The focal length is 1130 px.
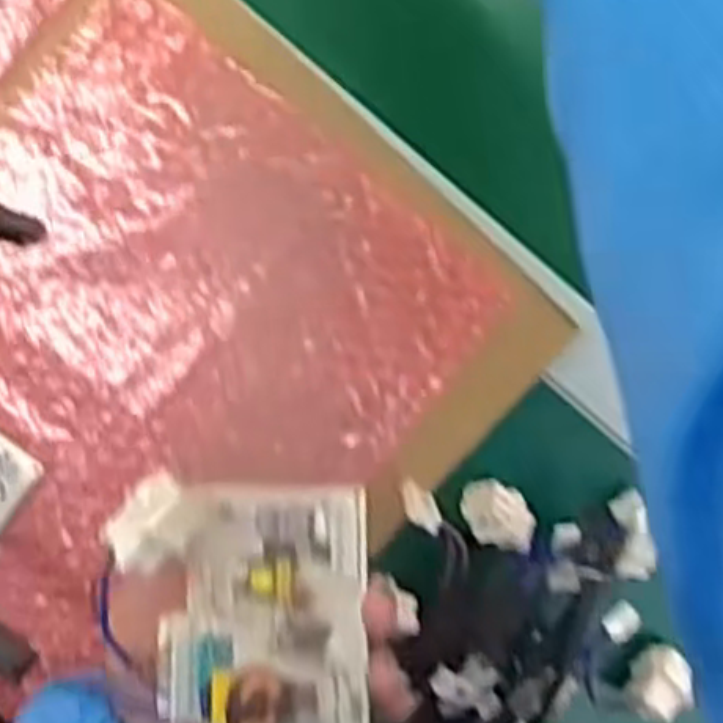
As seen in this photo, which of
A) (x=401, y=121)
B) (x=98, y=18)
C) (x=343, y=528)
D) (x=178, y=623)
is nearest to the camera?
(x=343, y=528)

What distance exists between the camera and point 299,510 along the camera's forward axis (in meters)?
0.38

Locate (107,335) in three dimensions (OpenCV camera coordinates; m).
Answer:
(-0.119, -0.012, 0.523)

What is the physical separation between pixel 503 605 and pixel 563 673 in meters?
0.04

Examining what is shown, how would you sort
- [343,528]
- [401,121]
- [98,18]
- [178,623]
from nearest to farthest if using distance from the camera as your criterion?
[343,528]
[178,623]
[98,18]
[401,121]

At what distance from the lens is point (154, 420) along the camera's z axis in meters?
0.53

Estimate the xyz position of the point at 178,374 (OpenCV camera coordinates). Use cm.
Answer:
(-8.7, 0.6, 53.2)

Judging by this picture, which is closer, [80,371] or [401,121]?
[80,371]

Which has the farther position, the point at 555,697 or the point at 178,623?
the point at 555,697

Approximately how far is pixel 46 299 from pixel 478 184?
260 mm

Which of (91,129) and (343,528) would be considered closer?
(343,528)

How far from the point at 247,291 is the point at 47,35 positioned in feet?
0.50

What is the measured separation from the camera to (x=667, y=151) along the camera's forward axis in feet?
1.11

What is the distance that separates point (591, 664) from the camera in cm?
55.3

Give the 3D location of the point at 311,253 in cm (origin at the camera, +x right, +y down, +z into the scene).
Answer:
(-2.4, -5.1, 53.1)

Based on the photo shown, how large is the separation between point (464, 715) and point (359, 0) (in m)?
0.37

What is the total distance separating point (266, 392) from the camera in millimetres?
537

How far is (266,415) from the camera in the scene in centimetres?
53.8

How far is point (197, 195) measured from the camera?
20.62 inches

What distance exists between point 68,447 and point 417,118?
273 mm

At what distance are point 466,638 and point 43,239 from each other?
27.0cm

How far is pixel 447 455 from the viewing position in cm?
54.2

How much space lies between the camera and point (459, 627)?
544 mm
